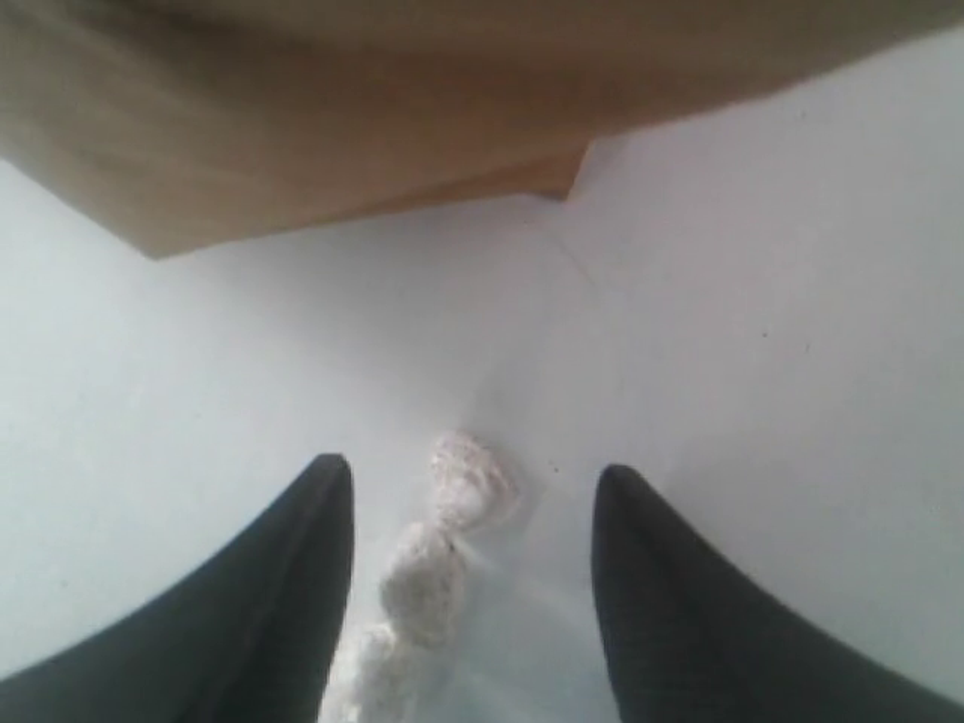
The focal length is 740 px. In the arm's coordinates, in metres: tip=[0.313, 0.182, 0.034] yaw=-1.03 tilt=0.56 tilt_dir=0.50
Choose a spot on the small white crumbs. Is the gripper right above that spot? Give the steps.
Small white crumbs: at (428, 567)
Spot straight below the gripper: (471, 520)
Offset right in the image: about -0.008 m
Offset up in the image: about -0.008 m
Image right, in the arm's axes = (cos(yaw), sin(yaw)) = (cos(-1.03), sin(-1.03)) = (0.515, -0.857)
Image up, in the arm's axes = (-sin(yaw), cos(yaw)) = (0.857, 0.515)
Move = offset right * image right + offset up * image up = -0.008 * (0.515, -0.857) + (-0.008) * (0.857, 0.515) = (-0.011, 0.003) m
New position = tip + move = (0.313, 0.182) + (-0.011, 0.003) = (0.302, 0.185) m
Length of the move = sqrt((-0.011)^2 + 0.003^2) = 0.011 m
Lined up (within 0.02 m)? 0.011 < 0.02, so yes
